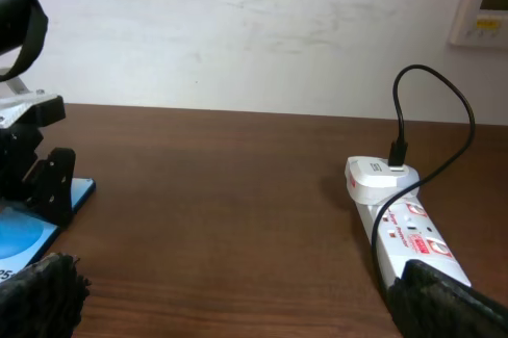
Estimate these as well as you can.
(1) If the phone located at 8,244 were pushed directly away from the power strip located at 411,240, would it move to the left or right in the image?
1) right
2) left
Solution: 2) left
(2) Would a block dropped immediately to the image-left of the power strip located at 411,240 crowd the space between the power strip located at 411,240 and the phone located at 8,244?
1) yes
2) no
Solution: 1) yes
